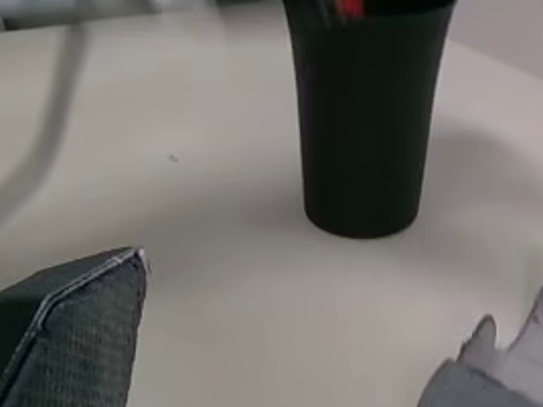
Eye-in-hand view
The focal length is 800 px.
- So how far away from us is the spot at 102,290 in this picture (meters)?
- Around 0.087 m.
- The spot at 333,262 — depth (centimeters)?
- 39.3 cm.
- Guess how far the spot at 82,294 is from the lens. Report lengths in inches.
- Roughly 3.2 in.
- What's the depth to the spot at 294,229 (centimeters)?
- About 42.1 cm.
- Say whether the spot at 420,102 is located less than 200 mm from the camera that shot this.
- nope
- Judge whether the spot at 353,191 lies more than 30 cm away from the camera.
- yep
